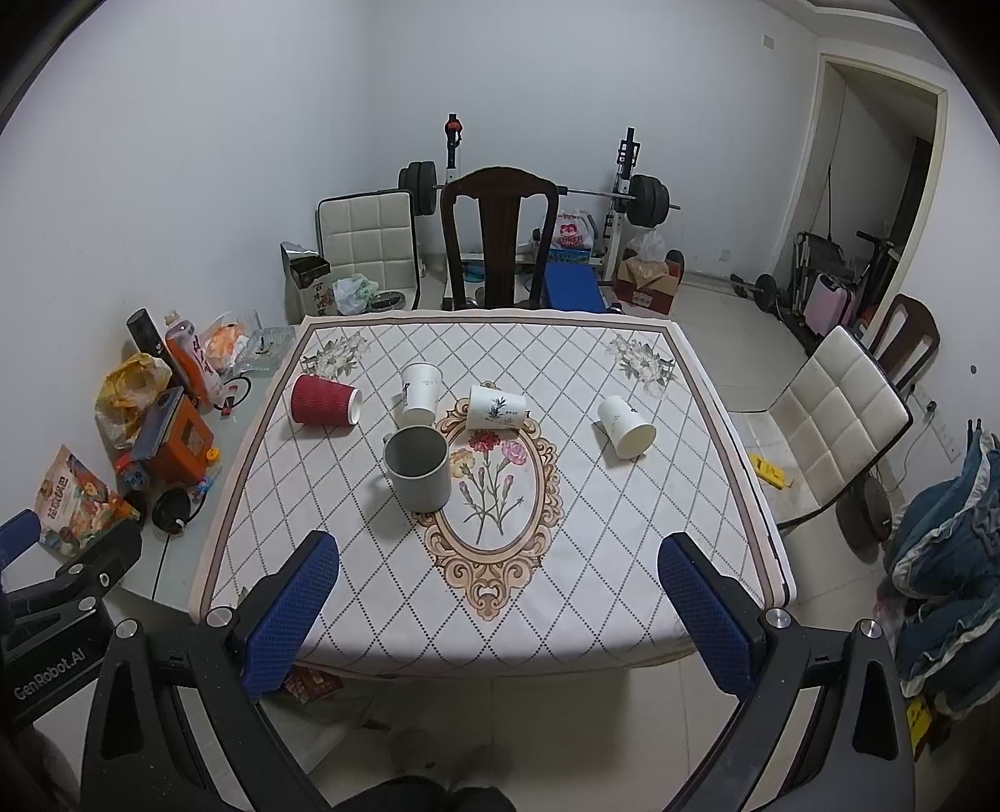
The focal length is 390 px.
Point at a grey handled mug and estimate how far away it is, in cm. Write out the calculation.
Position in the image: (414, 455)
Endpoints: (413, 426), (421, 512)
Apparent size = sqrt((421 - 413)**2 + (512 - 426)**2) = 86 px
Actual size ~ 11.7 cm
Distance from the camera = focal length * actual size / apparent size = 390 * 11.7 / 86 = 53.1 cm
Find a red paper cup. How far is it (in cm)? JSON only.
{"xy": [320, 401], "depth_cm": 57.0}
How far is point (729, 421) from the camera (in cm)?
65.1
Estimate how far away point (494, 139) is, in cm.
181.9
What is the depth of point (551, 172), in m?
1.992
